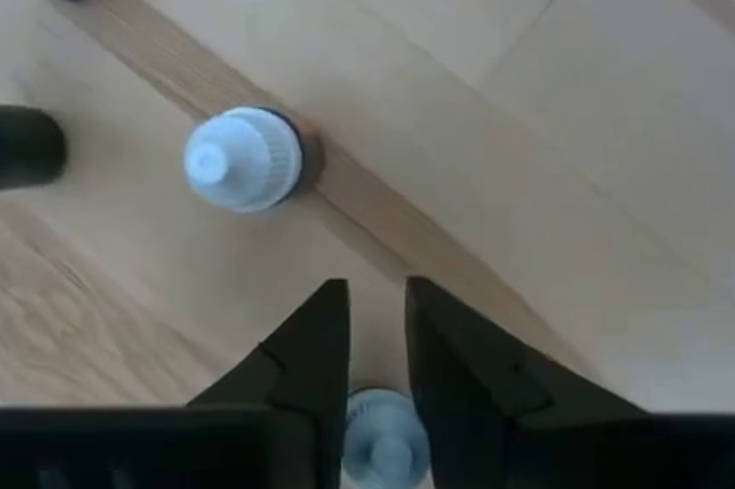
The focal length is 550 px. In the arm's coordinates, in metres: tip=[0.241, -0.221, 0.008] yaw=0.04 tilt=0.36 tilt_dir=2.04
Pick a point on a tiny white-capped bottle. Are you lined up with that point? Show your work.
Tiny white-capped bottle: pixel (381, 442)
Where the gripper would land: (387, 292)
Error right in the image ~ 0.001 m
Error up in the image ~ -0.015 m
Image right, in the arm's axes = (cos(yaw), sin(yaw)) = (cos(0.04), sin(0.04)) = (0.999, 0.040)
Image up, in the arm's axes = (-sin(yaw), cos(yaw)) = (-0.040, 0.999)
Move = error right * image right + error up * image up = 0.001 * (0.999, 0.040) + (-0.015) * (-0.040, 0.999) = (0.002, -0.015) m
Target = tip + move = (0.241, -0.221) + (0.002, -0.015) = (0.243, -0.236) m
Distance to move = sqrt(0.002**2 + (-0.015)**2) = 0.015 m
Lined up (within 0.02 m)? 0.015 < 0.02, so yes
